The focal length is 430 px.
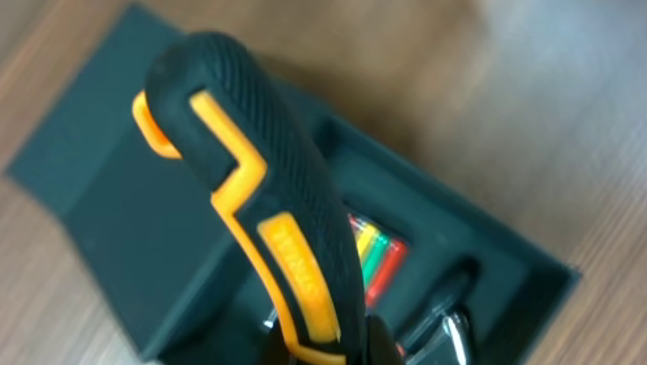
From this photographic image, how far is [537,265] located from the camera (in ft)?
0.941

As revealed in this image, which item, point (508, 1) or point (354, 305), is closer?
point (354, 305)

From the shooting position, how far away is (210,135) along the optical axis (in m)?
0.061

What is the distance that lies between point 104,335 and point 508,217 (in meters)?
0.342

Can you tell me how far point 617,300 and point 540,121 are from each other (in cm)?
14.2

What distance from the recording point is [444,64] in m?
0.345

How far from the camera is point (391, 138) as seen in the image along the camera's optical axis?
0.343 m

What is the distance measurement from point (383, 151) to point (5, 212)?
35.2cm

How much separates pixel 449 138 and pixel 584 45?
129mm

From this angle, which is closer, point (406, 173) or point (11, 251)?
point (406, 173)

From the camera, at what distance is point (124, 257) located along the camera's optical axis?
311mm

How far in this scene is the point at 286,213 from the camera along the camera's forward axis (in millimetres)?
64

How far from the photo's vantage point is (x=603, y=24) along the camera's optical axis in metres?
0.330

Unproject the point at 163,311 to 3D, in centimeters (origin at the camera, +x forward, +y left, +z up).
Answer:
(27.1, 10.1, -8.2)

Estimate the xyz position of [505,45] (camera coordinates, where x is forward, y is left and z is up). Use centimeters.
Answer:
(33.9, -14.7, 11.0)

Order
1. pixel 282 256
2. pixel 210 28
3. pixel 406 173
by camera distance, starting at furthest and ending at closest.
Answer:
pixel 210 28
pixel 406 173
pixel 282 256

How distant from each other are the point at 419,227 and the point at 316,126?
0.394 ft

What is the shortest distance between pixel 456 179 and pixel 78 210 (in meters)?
0.320

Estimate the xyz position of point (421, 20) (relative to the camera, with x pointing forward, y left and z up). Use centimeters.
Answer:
(35.3, -8.2, 13.5)

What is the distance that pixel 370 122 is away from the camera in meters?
0.348

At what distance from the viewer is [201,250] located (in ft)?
0.902

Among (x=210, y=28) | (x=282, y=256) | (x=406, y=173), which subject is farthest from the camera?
(x=210, y=28)

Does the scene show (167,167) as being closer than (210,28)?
Yes
